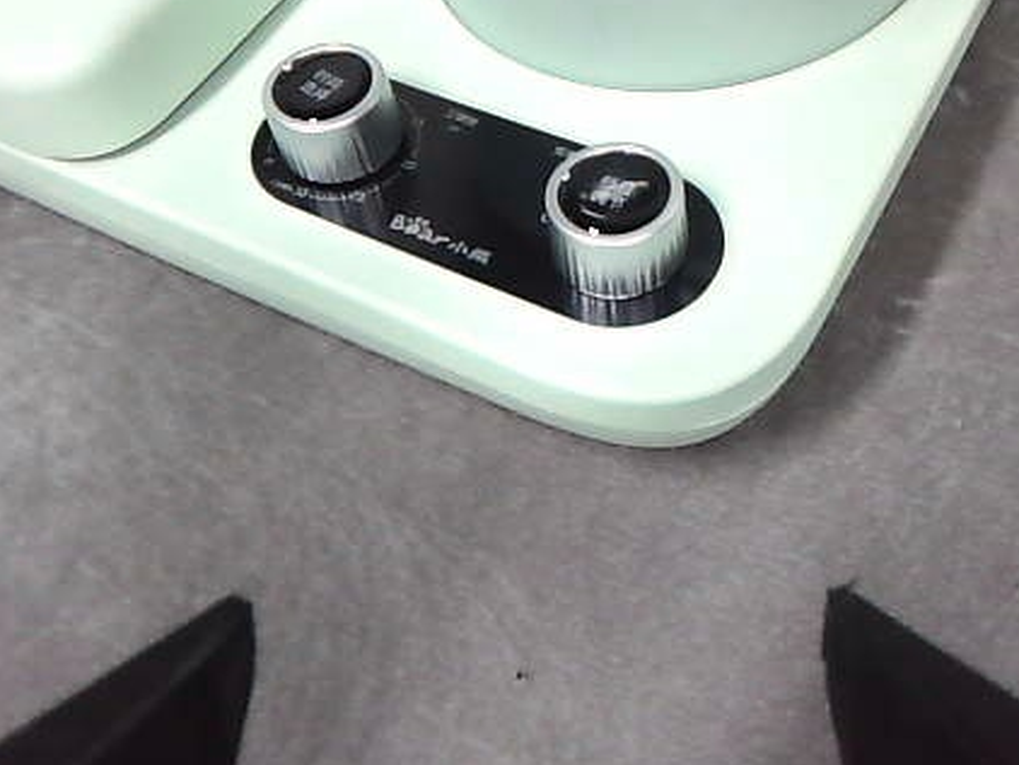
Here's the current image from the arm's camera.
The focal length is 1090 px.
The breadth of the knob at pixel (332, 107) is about 3.2 cm.
